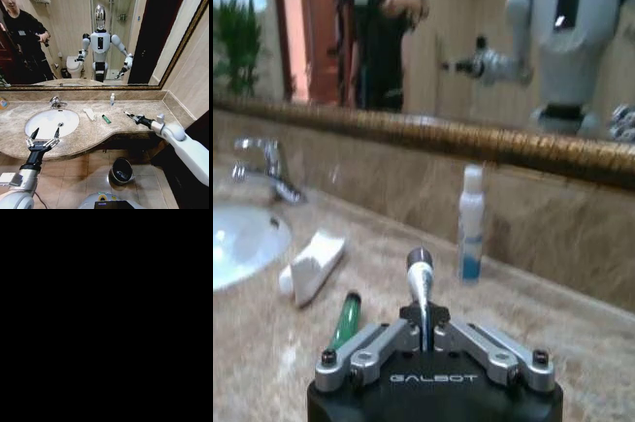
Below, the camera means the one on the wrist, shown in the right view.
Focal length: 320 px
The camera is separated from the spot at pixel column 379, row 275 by 54 centimeters.
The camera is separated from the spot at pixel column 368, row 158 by 71 centimeters.
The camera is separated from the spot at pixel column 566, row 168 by 46 centimeters.
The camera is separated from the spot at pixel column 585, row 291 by 49 centimeters.
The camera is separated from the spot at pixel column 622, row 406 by 34 centimeters.
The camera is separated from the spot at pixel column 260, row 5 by 157 centimeters.
